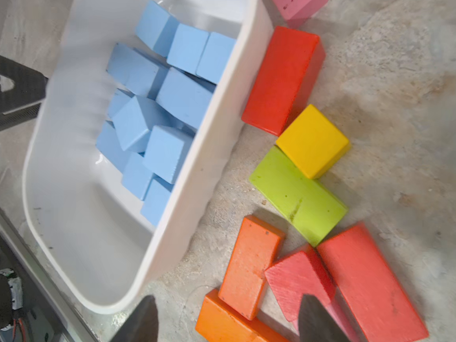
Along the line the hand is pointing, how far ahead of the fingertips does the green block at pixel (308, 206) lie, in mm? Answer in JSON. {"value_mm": 75}
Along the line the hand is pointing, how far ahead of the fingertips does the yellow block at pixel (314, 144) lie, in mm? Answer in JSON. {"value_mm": 78}
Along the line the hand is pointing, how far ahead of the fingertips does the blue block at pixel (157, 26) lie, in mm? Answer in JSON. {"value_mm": 170}
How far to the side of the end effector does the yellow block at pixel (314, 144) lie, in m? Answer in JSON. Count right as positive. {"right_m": 0.049}
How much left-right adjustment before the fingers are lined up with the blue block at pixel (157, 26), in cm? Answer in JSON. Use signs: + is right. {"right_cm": -5.9}
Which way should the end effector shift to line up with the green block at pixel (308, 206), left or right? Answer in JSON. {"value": "right"}
